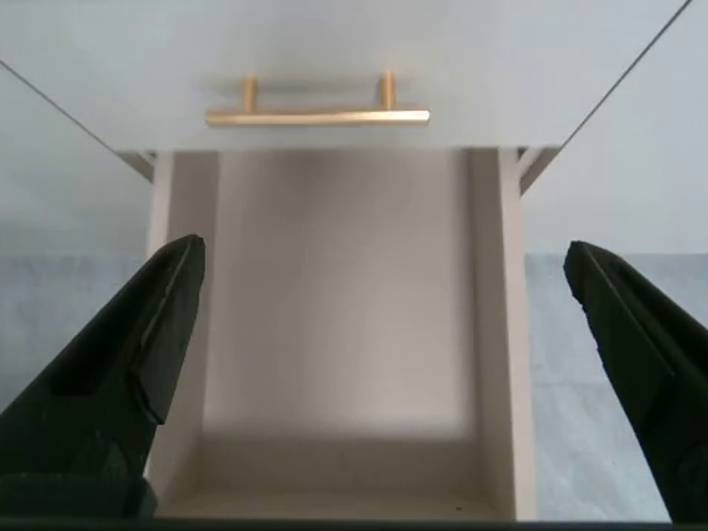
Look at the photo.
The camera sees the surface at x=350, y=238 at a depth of 24.3 in.
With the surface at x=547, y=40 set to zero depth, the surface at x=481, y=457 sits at 10.9 in.
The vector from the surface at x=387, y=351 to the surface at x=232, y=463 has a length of 8.8 in.
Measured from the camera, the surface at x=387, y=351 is 23.2 in away.
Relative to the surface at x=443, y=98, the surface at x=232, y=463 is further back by 8.8 in.
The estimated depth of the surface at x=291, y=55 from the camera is 11.1 in.
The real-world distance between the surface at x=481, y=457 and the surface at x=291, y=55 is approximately 18.3 in.
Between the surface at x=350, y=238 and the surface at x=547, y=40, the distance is 15.0 in.
